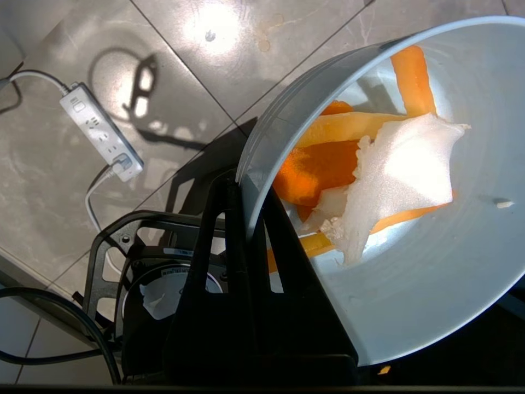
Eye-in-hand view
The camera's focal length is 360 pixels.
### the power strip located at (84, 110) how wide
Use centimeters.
6.1 cm

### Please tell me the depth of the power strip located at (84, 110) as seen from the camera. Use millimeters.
708 mm

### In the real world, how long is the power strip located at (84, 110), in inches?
8.2 in

